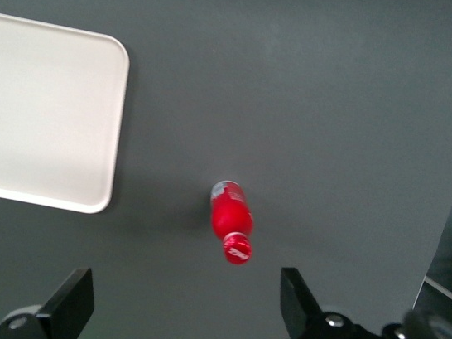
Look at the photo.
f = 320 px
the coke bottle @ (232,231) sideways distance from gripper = right 40 millimeters
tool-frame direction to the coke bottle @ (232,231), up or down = down
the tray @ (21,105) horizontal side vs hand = left
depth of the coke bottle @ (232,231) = 349 millimeters
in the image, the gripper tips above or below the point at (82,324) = above
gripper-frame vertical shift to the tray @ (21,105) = up 98 millimeters
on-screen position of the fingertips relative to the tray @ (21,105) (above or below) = below
